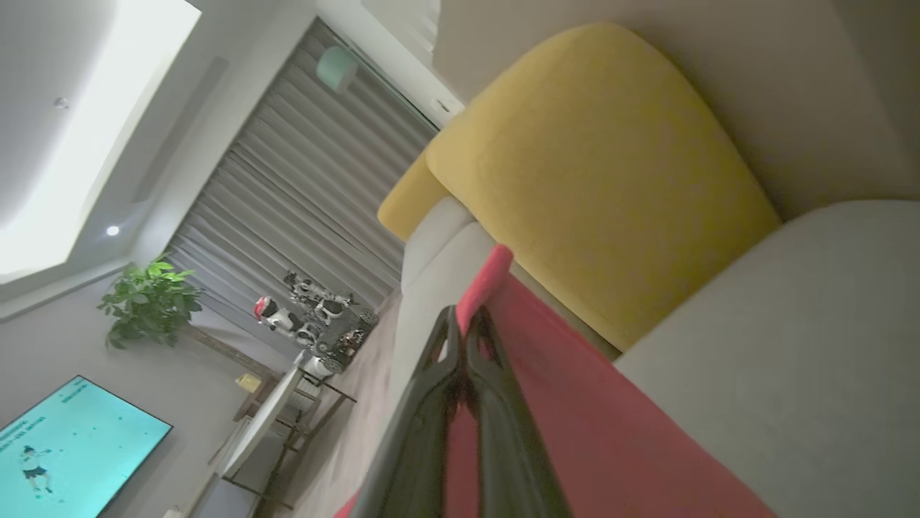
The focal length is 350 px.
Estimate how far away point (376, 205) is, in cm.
357.6
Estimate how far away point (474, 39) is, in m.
0.897
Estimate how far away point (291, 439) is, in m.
2.823
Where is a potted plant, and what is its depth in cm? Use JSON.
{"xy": [152, 301], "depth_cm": 275.9}
